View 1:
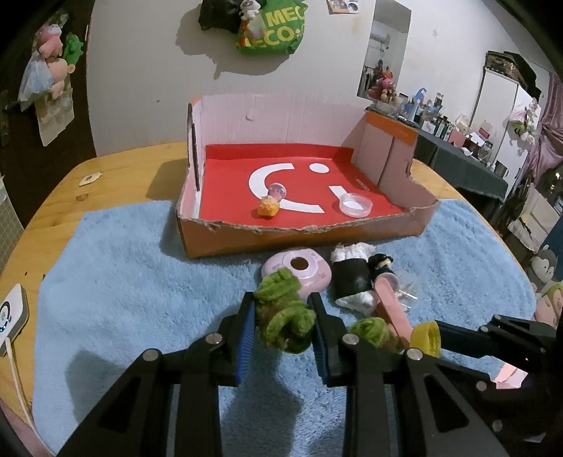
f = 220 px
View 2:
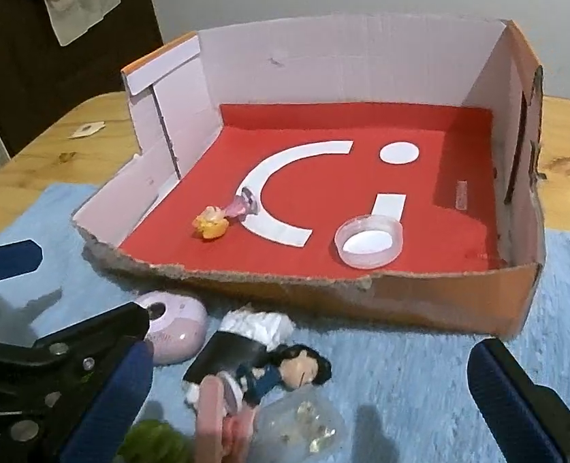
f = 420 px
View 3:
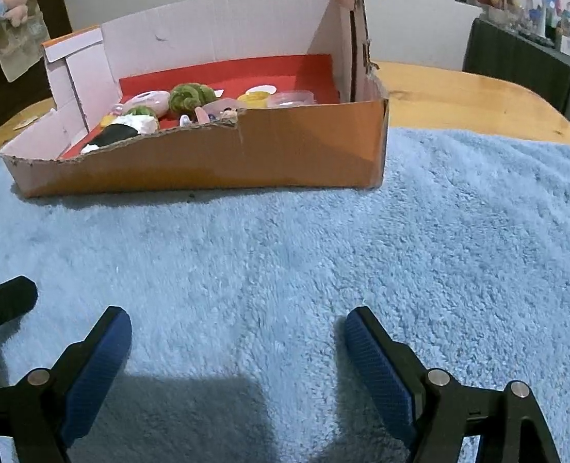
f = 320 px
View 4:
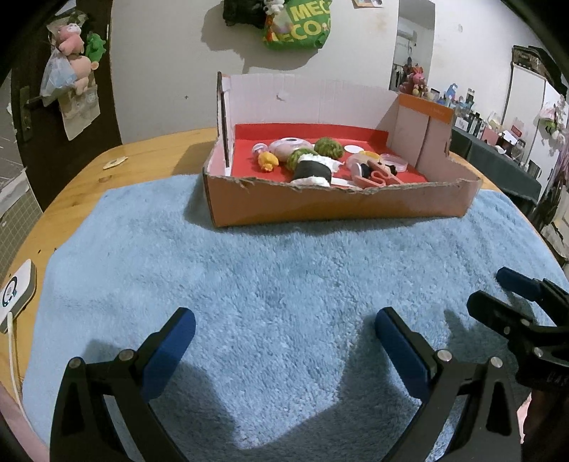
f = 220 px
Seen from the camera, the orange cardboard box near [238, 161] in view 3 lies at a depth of 162 millimetres.
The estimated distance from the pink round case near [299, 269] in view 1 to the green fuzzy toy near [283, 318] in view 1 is 64 millimetres.
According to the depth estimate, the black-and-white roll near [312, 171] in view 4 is 179 millimetres from the camera.
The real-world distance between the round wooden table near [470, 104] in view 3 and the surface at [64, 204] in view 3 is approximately 403 millimetres.
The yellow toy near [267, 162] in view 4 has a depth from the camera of 218 millimetres.
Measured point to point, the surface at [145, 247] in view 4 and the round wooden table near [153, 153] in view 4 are 262 millimetres apart.
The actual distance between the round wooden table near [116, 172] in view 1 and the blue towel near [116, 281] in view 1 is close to 267 millimetres.
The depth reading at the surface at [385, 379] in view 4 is 90 millimetres.
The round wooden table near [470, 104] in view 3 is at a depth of 294 millimetres.
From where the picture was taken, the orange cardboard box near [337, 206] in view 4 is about 149 millimetres away.
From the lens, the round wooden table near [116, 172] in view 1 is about 291 millimetres away.
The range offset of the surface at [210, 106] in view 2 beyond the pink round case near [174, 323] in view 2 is 184 millimetres.
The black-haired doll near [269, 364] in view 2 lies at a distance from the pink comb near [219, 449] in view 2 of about 47 millimetres.
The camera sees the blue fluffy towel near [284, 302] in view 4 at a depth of 123 millimetres.
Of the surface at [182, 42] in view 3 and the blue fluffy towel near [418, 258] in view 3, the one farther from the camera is the surface at [182, 42] in view 3.
